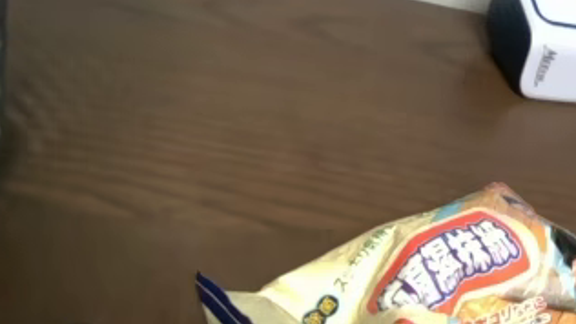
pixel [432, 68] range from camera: 20 in
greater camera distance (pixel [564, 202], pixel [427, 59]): pixel [427, 59]
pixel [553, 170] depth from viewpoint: 16 in
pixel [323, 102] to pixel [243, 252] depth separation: 4 in
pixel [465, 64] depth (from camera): 20 in
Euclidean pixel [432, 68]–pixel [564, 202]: 7 in
